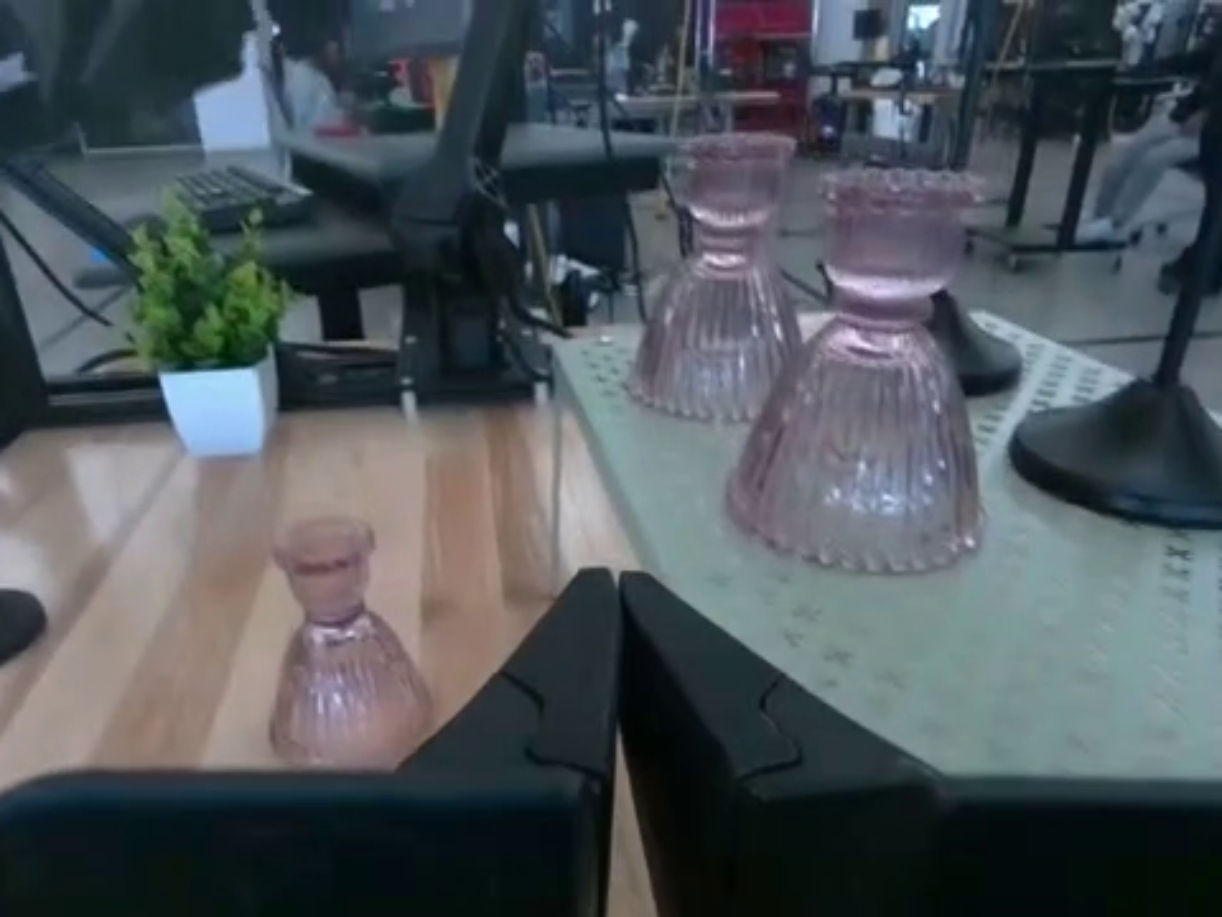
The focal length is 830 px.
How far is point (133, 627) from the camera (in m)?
0.41
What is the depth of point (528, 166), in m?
1.00
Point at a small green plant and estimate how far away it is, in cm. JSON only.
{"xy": [212, 301], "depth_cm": 54.2}
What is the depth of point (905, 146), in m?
4.80
